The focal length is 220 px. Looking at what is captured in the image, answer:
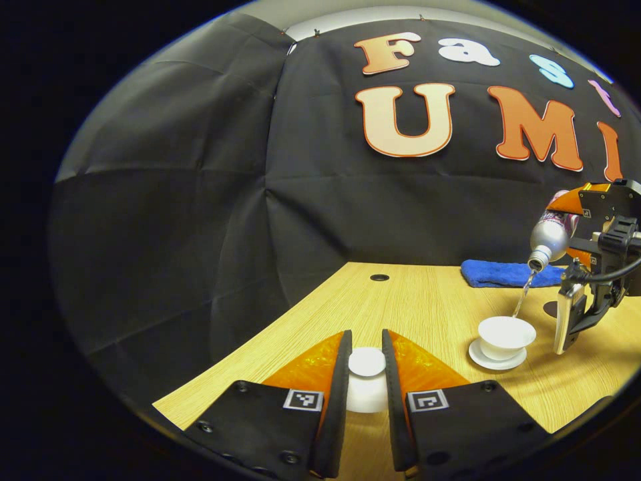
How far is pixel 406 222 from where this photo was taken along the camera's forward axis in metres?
0.64

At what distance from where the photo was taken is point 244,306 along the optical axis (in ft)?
1.98

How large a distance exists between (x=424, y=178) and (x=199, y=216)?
2.132 ft

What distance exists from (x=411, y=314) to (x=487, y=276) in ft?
0.89

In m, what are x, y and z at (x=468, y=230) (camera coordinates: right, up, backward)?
(0.464, 0.037, -0.559)

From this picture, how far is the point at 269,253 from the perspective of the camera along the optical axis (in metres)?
0.74

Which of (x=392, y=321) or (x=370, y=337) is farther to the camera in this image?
(x=392, y=321)

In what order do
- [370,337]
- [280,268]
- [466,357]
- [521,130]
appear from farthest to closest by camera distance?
[280,268], [521,130], [370,337], [466,357]

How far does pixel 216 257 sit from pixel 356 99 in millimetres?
732

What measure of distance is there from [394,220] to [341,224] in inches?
7.24

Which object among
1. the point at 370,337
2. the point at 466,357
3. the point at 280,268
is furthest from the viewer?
the point at 280,268

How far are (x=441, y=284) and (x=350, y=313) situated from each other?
289 mm

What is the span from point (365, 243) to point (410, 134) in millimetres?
447

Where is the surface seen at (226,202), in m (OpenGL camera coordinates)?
(-0.269, 0.118, -0.556)

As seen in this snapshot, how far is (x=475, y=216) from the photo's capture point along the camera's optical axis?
1.755ft

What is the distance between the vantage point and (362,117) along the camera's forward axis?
610mm

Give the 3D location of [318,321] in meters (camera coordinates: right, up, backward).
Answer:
(-0.008, -0.172, -0.376)

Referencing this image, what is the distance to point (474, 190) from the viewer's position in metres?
0.51

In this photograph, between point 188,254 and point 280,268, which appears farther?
point 280,268

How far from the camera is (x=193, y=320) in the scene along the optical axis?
1.442 feet

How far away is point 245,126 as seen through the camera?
1.865 feet

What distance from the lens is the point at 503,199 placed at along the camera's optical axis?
47.2 centimetres

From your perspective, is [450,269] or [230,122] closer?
[230,122]
